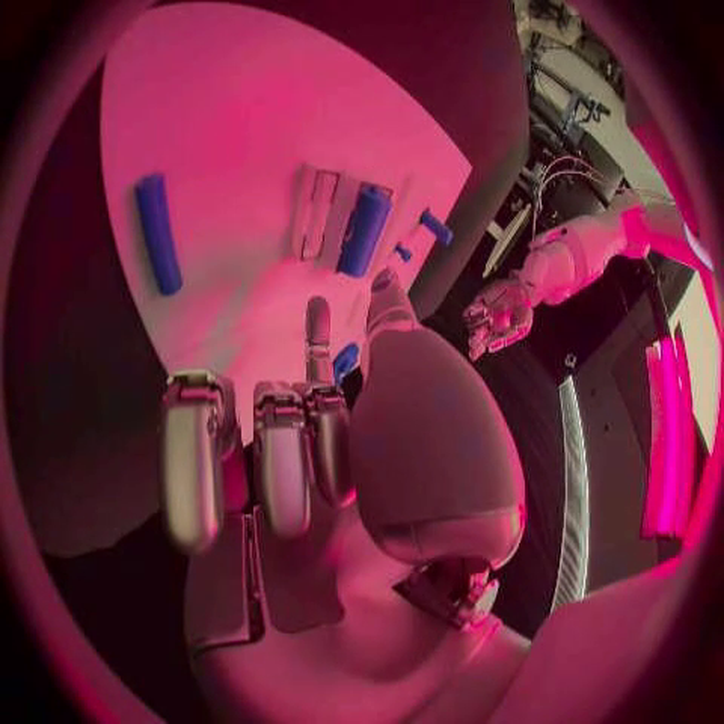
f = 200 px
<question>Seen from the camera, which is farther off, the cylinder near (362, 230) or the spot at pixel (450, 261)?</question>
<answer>The spot at pixel (450, 261), it's more distant.</answer>
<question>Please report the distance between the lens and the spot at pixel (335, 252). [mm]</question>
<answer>It's roughly 155 millimetres from the lens.</answer>
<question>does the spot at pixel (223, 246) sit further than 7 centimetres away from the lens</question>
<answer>yes</answer>
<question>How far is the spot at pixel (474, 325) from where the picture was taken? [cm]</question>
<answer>32.9 centimetres or so.</answer>
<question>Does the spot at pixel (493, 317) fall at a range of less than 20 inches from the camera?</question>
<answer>yes</answer>
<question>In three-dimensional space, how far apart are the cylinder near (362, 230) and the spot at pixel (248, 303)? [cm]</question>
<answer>Looks like 10.0 centimetres.</answer>
